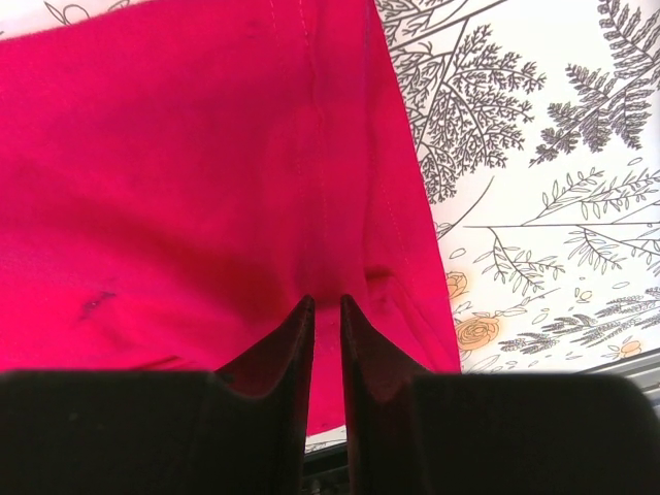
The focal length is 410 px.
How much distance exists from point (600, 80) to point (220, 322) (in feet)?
0.538

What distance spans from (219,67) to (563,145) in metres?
0.117

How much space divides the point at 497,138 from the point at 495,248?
1.95 inches

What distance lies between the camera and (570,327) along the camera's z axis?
0.686 ft

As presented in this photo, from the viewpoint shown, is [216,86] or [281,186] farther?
[281,186]

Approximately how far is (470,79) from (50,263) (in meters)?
0.153

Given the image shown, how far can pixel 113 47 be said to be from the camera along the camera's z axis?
0.103m

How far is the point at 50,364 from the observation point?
0.573 feet

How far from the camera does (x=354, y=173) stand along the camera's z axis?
0.449ft

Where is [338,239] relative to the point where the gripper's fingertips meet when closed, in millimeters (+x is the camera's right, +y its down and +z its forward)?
(5, -24, 4)

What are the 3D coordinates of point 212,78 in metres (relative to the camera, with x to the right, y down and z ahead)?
(-0.033, -0.048, 0.112)

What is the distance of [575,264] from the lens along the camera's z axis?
7.06 inches

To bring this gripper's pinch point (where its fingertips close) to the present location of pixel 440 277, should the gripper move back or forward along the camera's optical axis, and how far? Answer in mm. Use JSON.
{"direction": "forward", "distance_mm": 22}

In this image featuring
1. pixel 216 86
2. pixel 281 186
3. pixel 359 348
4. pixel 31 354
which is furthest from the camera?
pixel 31 354

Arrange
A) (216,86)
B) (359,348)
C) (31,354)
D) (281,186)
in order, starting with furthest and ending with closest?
(31,354)
(281,186)
(216,86)
(359,348)

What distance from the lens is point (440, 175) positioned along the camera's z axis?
5.60 inches

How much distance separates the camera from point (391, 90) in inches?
4.73

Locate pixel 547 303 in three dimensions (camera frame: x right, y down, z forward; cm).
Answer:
(10.5, 2.5, 19.4)

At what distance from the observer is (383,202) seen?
0.147m

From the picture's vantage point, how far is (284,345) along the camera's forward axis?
9.5cm

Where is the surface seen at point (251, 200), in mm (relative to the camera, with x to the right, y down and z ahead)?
(-27, -18, 140)

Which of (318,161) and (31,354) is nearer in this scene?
(318,161)

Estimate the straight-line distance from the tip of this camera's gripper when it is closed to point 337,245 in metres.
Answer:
0.022

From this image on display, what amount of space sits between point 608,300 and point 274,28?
0.197 meters

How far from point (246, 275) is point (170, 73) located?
3.08 inches

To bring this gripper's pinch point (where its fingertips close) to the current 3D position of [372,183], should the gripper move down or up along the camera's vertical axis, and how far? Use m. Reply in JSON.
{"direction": "up", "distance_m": 0.043}
